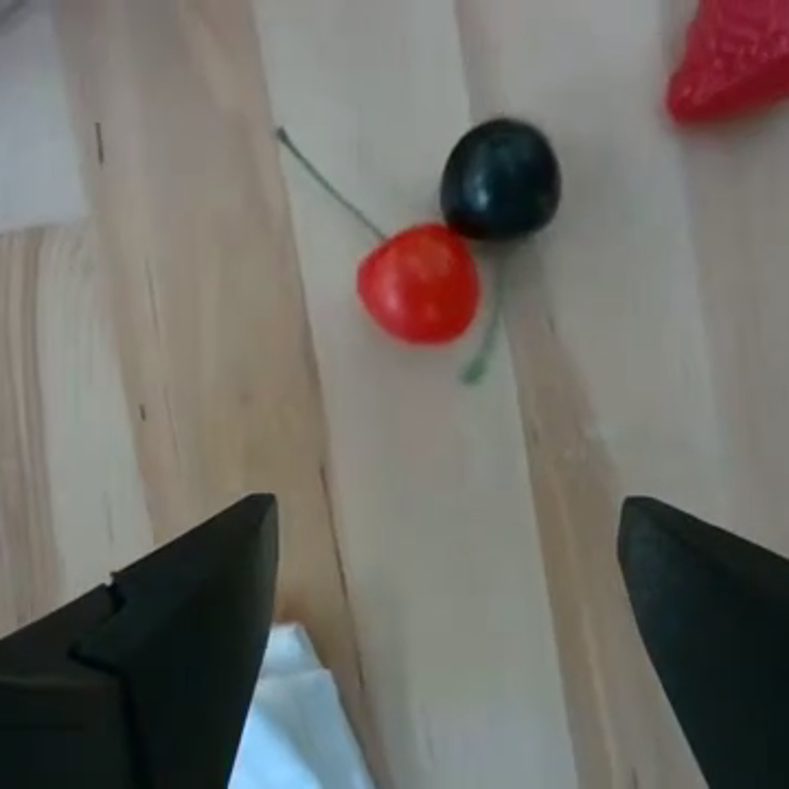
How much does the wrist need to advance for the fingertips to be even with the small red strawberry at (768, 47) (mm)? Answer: 56
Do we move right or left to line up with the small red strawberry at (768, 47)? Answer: right
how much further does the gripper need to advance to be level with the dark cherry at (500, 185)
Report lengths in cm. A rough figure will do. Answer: 5
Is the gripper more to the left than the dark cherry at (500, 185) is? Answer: yep
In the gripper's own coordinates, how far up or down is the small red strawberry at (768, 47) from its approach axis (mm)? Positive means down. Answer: -74
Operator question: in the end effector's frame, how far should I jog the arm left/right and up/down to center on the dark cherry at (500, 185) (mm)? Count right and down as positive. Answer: [12, -48]
